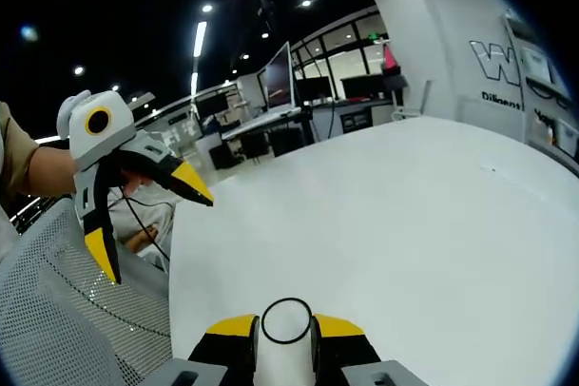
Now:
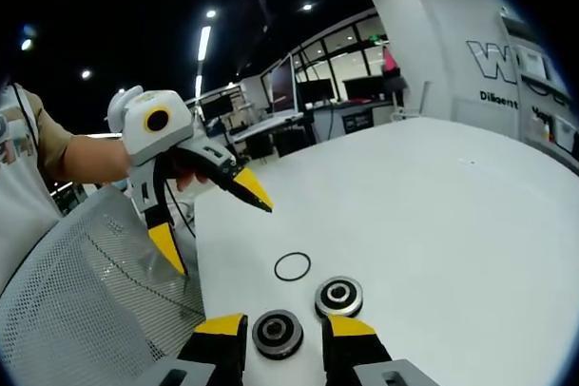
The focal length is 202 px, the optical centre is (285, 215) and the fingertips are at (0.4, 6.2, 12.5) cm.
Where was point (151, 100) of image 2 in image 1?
[93, 101]
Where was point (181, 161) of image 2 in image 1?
[126, 164]
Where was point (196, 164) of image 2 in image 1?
[139, 165]
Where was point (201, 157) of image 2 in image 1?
[142, 156]
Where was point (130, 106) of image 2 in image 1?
[75, 109]
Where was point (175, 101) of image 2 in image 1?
[116, 100]
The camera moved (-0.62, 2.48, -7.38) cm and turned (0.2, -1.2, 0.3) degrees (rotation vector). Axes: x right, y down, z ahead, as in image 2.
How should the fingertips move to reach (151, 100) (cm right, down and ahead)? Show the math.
Same point in image 1: (93, 101)
Lens distortion: too large to triangulate
Depth by eye ≈ 14.2 cm
Right of the camera ≈ -13.1 cm
Down from the camera ≈ -11.3 cm
Offset = (right, down, depth) − fingertips = (-13.1, -11.3, 14.2) − (0.4, 6.2, 12.5) = (-13.5, -17.5, 1.7) cm
Would the fingertips close on that exact spot? no
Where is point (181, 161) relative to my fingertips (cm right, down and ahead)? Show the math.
Same point in image 1: (126, 164)
Lens distortion: too large to triangulate
Depth by eye ≈ 20.8 cm
Right of the camera ≈ -12.2 cm
Down from the camera ≈ -6.3 cm
Offset = (right, down, depth) − fingertips = (-12.2, -6.3, 20.8) − (0.4, 6.2, 12.5) = (-12.6, -12.5, 8.3) cm
Would the fingertips close on that exact spot? no
